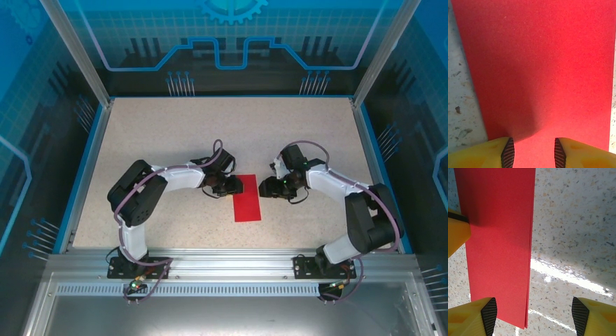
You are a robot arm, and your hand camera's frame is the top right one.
Query: how far ahead of the gripper tips is the flat red paper @ column 540, row 59 along its axis
In cm, please. Digits only.
Result: 1.5
Query: gripper axis vs the flat red paper @ column 540, row 59: inside 2 centimetres?
Result: no
